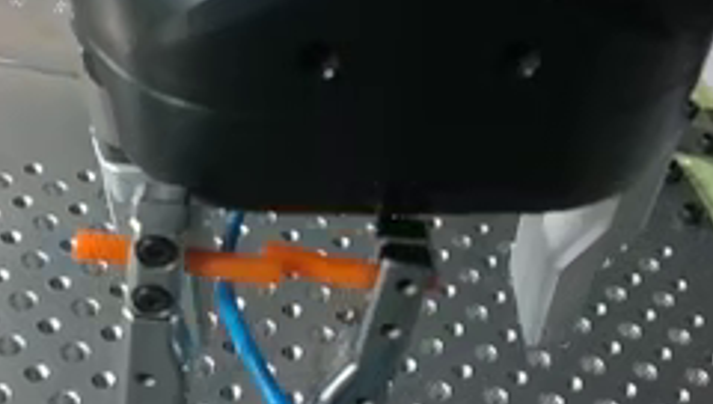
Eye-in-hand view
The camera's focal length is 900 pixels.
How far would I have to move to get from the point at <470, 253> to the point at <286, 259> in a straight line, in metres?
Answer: 0.272 metres
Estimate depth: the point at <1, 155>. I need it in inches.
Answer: 13.5 inches
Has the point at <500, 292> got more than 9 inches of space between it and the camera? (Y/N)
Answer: Y
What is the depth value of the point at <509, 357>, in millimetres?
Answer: 320 millimetres
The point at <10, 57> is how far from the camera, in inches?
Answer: 15.6 inches
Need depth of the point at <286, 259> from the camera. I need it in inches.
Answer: 3.7 inches
